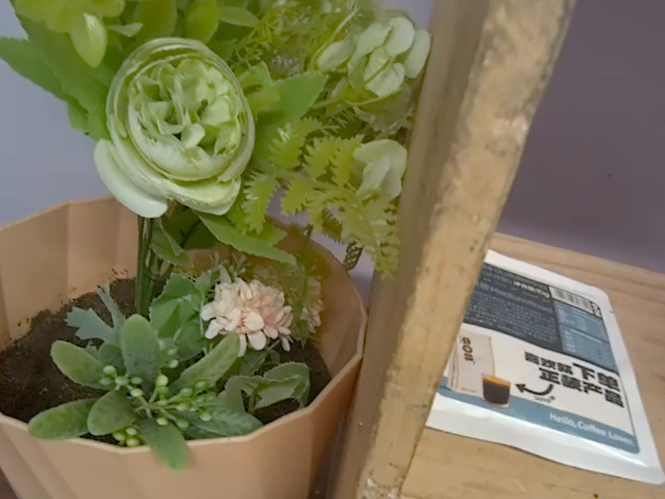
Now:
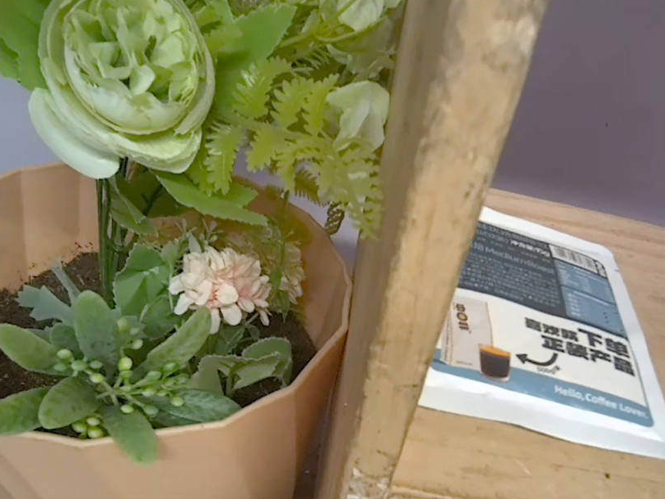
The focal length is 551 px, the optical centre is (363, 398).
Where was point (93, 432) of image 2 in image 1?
[131, 441]
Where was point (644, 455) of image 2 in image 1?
[631, 478]
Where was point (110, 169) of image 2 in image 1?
[160, 210]
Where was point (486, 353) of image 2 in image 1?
[488, 382]
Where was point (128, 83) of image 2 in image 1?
[180, 138]
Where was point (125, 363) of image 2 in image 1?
[162, 380]
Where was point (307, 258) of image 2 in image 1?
[326, 291]
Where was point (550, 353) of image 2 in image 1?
[546, 384]
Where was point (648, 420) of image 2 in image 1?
[634, 447]
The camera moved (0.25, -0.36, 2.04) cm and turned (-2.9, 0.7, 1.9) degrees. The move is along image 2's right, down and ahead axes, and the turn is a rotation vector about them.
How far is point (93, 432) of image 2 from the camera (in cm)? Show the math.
Same point in image 1: (131, 441)
Lens distortion: small
Without the rotation = (131, 441) rotated by (2.9, -0.7, -1.9) degrees = (125, 421)
Shift in x = 125 - 93 = 32 px
Pixels from centre = 125 - 363 = -238 px
Depth = (focal length * move right - pixels from centre * move ahead) / shift = (551 * 0.25 - (-238) * 2.04) / 32 = (137.75 - (-485.52)) / 32 = 623.27 / 32 = 19.5 cm
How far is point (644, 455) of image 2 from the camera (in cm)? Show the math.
Same point in image 1: (631, 478)
Lens distortion: small
Without the rotation = (631, 478) rotated by (2.9, -0.7, -1.9) degrees = (623, 441)
Shift in x = 623 - 644 = -21 px
Pixels from centre = 623 - 363 = 260 px
Depth = (focal length * move right - pixels from centre * move ahead) / shift = (551 * 0.25 - 260 * 2.04) / (-21) = (137.75 - 530.4) / (-21) = -392.65 / (-21) = 18.7 cm
